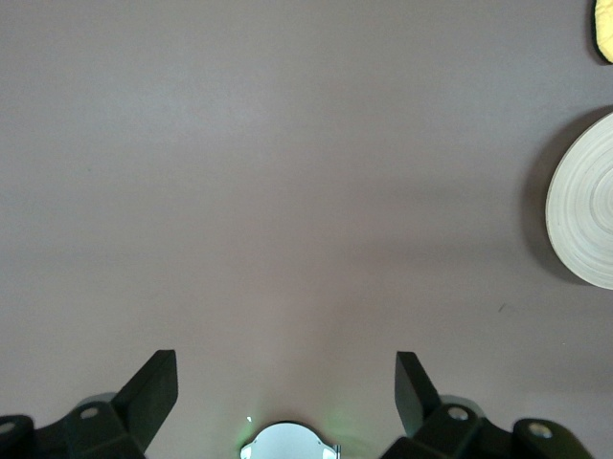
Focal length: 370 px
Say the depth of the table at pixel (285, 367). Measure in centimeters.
69.5 centimeters
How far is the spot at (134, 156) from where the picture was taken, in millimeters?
609 millimeters
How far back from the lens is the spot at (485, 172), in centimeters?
60.1 centimeters
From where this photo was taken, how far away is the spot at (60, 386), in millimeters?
719 millimeters
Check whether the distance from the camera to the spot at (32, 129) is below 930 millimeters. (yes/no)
Yes
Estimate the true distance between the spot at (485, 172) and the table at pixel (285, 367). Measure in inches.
19.3 inches
